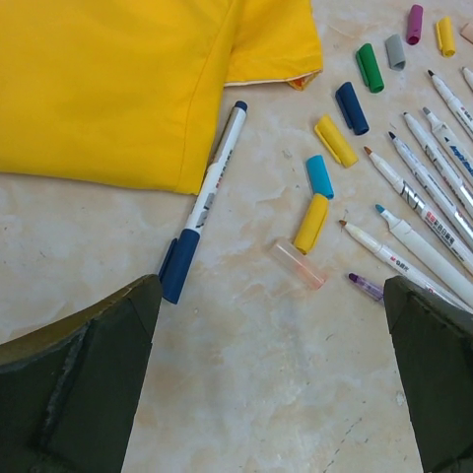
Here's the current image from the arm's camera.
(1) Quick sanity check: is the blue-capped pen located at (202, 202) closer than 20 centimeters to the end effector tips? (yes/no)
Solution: Yes
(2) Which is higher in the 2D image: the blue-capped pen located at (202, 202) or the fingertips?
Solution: The blue-capped pen located at (202, 202)
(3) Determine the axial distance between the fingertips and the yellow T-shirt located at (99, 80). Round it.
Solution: 11 centimeters
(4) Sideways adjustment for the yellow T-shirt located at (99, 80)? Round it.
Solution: 9 centimeters to the left
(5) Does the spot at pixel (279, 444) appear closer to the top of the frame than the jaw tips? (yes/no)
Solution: No
